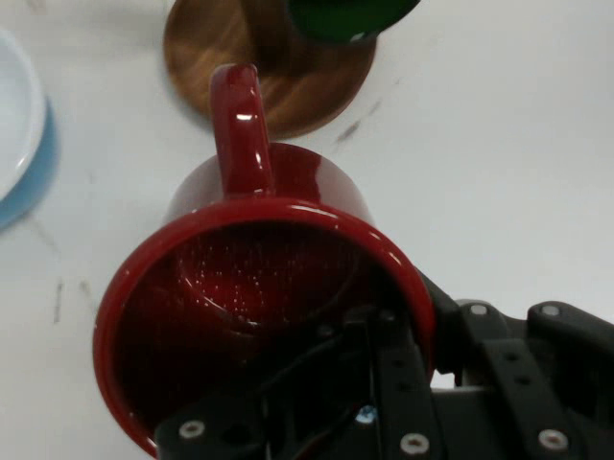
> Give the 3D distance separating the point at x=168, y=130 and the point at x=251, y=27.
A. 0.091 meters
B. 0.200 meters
A. 0.091 meters
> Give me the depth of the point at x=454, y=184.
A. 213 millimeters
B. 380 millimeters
B. 380 millimeters
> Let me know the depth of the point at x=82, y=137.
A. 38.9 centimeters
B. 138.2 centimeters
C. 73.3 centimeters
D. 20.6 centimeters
A. 38.9 centimeters
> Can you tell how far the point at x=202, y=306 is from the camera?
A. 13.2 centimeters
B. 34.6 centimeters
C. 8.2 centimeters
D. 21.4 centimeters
D. 21.4 centimeters
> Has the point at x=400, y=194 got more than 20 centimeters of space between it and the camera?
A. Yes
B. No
A. Yes
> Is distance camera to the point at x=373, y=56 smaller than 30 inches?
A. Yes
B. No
A. Yes
